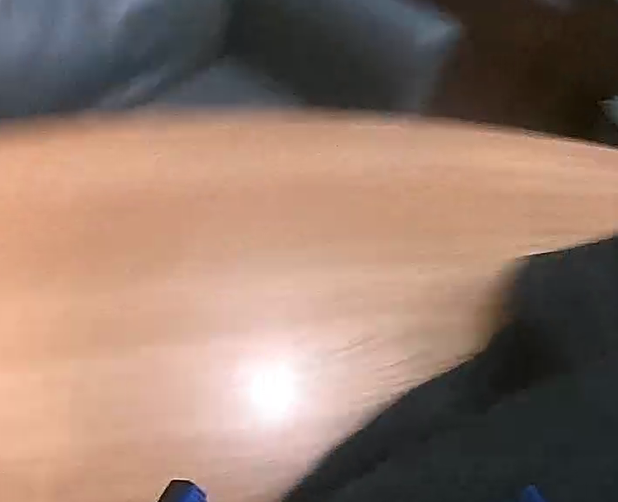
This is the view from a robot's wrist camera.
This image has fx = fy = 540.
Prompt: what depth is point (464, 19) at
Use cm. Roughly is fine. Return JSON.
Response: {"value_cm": 116}

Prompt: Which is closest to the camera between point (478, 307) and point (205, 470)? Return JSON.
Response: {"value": "point (205, 470)"}

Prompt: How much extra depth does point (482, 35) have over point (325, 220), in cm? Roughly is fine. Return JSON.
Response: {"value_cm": 93}

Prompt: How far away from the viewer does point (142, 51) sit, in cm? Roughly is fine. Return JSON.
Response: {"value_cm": 70}

